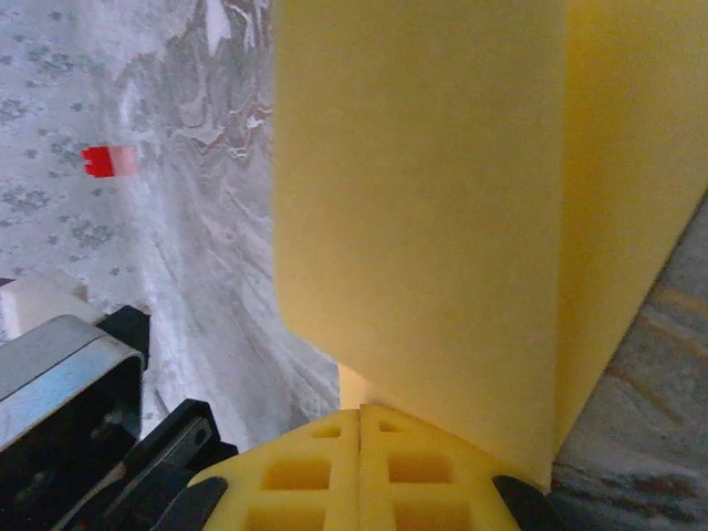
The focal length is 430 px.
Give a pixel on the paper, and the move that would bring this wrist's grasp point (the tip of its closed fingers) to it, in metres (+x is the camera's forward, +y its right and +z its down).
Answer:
(443, 211), offset (-0.031, 0.011, -0.043)

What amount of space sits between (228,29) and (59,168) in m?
0.58

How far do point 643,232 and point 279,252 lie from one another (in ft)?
0.23

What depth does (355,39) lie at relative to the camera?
6.6 cm

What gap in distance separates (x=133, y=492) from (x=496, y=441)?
0.402 feet

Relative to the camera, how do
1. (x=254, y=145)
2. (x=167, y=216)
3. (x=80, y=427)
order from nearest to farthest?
(x=80, y=427) < (x=254, y=145) < (x=167, y=216)

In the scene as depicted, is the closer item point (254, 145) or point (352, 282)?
point (352, 282)

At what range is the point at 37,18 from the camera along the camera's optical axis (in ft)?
1.79

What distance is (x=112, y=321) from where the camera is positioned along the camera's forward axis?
0.378 ft

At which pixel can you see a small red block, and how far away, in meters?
[103,163], 0.454 meters

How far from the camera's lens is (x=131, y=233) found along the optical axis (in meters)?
0.45

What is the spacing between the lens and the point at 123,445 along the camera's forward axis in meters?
0.12

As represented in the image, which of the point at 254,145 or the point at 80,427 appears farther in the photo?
the point at 254,145

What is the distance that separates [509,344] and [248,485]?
0.140 feet

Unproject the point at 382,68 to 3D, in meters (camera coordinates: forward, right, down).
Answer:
(0.064, 0.004, -0.029)

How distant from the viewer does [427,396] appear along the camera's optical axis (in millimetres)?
76

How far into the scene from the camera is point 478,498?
5.8 centimetres

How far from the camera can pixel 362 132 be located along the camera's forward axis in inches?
2.74

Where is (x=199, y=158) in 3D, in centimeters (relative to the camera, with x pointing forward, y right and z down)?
(17.8, -6.4, -4.4)
